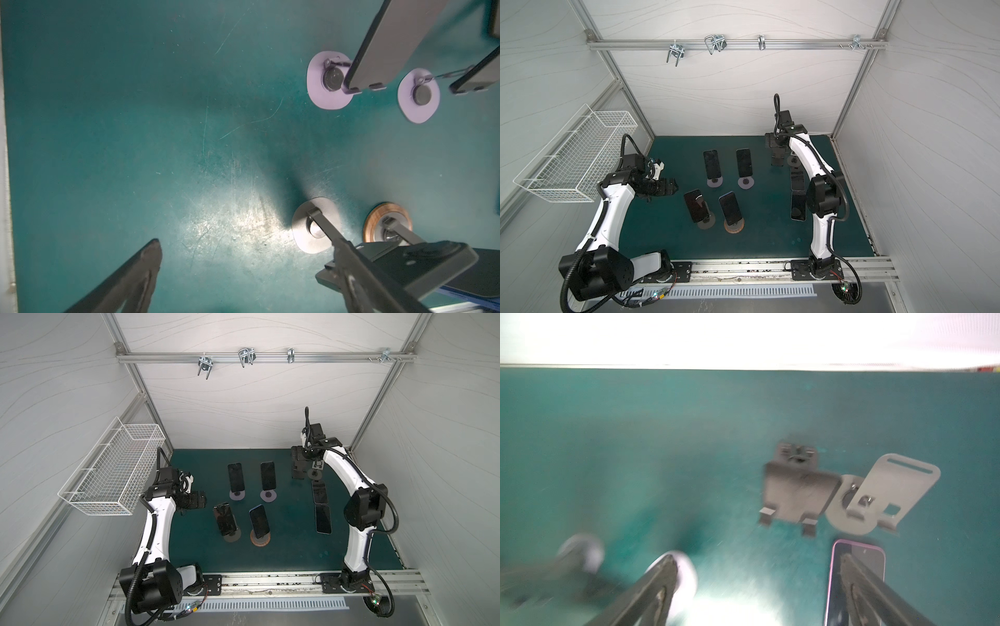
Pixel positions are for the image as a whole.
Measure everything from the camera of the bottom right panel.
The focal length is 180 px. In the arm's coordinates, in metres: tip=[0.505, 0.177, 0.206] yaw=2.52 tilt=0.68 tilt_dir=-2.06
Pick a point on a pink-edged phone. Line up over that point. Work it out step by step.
Pink-edged phone: at (874, 559)
Where the gripper would land: (764, 529)
Gap right in the image ≈ 0.162 m
Gap up in the image ≈ -0.037 m
Image right, in the arm's axes = (cos(yaw), sin(yaw)) = (cos(2.52), sin(2.52)) = (-0.813, 0.582)
Image up, in the arm's axes = (-sin(yaw), cos(yaw)) = (-0.582, -0.813)
Move = gap right * image right + gap up * image up = 0.162 * (-0.813, 0.582) + (-0.037) * (-0.582, -0.813) = (-0.110, 0.124) m
Goal = tip + move = (0.505, 0.177) + (-0.110, 0.124) = (0.395, 0.301) m
Distance to move = sqrt((-0.110)^2 + 0.124^2) = 0.166 m
Lined up to begin with (within 0.02 m)? 0.166 >= 0.02, so no
